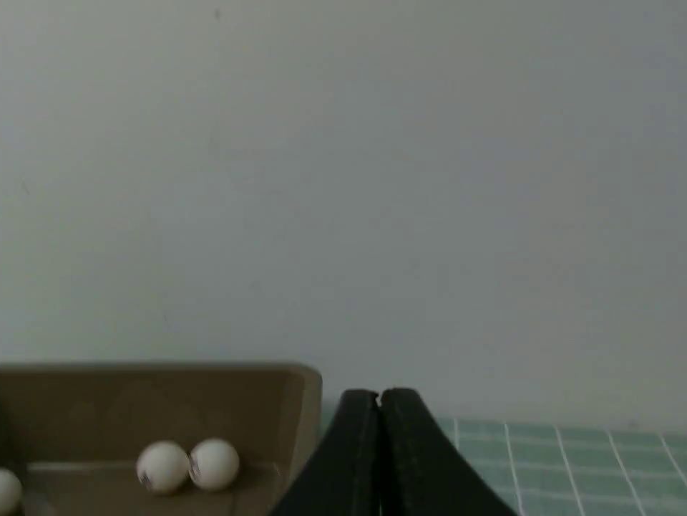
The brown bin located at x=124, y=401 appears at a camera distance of 56cm.
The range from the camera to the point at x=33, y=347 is 68cm.
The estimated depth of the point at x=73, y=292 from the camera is 65cm.
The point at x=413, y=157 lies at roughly 54cm from the camera.
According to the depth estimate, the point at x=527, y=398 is 63cm from the camera.
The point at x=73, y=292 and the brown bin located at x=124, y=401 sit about 15cm from each other.
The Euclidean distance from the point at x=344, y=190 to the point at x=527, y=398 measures 27cm.
